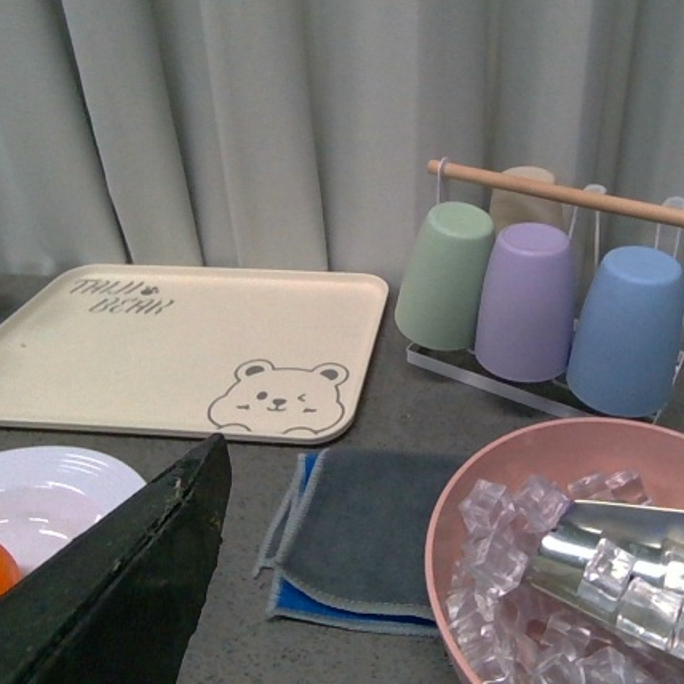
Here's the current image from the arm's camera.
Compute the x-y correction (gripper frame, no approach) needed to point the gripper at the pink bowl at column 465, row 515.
13 millimeters right, 203 millimeters down
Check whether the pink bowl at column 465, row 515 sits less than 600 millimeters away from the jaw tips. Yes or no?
yes
